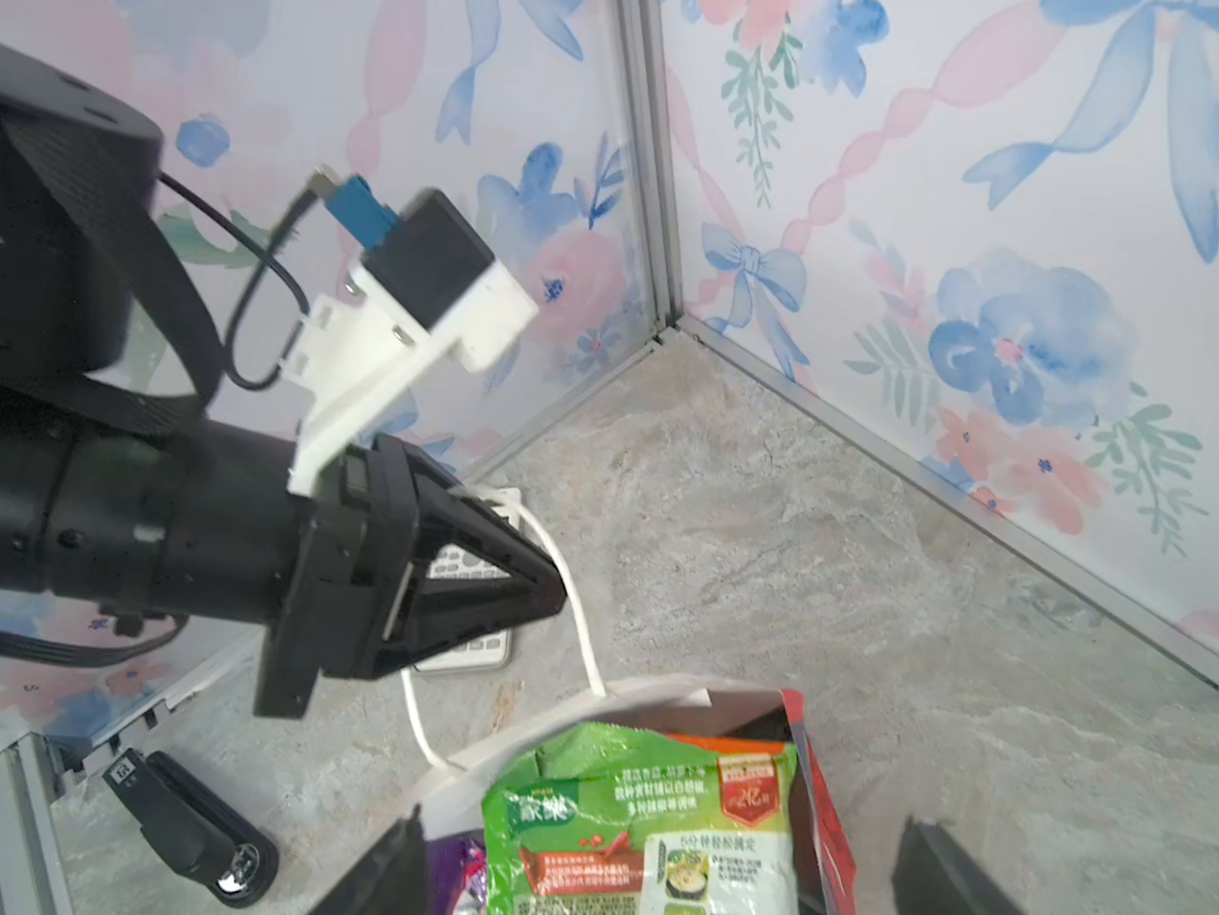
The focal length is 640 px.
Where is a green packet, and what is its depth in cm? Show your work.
Location: (640, 904)
Edge pixels: (487, 900), (797, 888)
Size in the image = √((797 - 487)² + (900 - 888)²) = 310 px
Actual size ≈ 11.9 cm
Distance = focal length · actual size / size in the image = 640 · 11.9 / 310 = 24.6 cm
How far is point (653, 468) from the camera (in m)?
0.645
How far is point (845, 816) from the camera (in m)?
0.450
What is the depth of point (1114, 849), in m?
0.425
